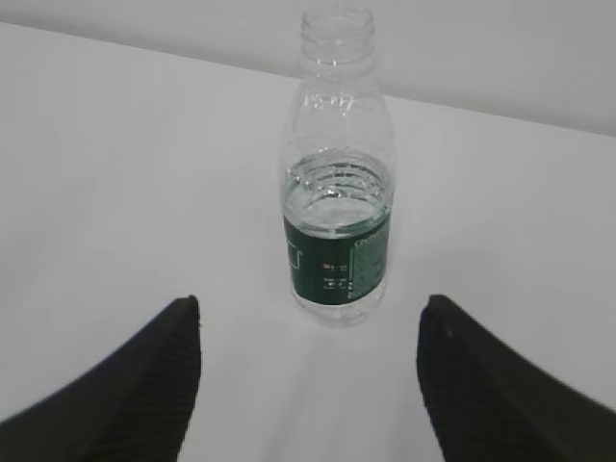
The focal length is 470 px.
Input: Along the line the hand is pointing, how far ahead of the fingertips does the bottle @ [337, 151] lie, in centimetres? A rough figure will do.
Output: 11 cm
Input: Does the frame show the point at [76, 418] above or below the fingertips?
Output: below
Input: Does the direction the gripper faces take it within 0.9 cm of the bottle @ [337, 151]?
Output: no
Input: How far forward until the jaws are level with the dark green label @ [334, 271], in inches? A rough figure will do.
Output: 5 in
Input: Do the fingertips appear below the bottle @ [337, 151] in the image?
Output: yes
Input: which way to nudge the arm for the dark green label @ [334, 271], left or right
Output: right
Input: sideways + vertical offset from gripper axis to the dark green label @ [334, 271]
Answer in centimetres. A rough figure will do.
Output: 2 cm to the right, then 6 cm down
